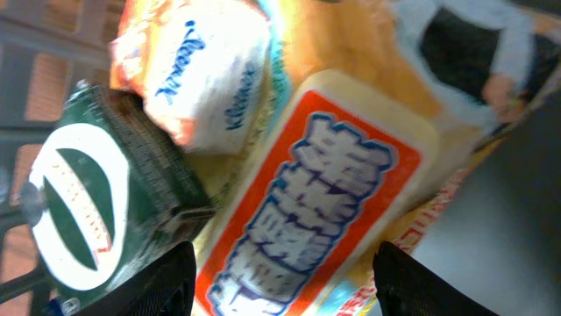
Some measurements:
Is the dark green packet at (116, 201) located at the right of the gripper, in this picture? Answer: No.
